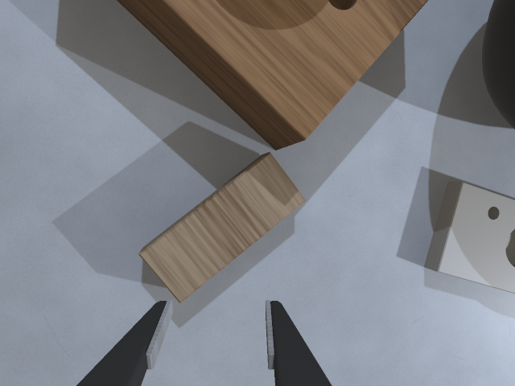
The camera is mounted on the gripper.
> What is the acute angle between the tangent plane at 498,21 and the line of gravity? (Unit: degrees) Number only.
24
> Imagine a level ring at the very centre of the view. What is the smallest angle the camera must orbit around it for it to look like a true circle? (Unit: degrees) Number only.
11
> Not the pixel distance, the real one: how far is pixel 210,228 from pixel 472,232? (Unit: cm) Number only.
14.0
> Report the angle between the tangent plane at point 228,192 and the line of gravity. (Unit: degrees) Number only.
89
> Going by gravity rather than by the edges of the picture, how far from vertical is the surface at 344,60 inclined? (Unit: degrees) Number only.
90
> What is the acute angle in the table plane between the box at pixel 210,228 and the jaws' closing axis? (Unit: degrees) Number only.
38
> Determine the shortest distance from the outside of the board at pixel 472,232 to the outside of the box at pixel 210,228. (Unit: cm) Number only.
8.3
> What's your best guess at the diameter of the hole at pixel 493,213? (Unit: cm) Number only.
0.7
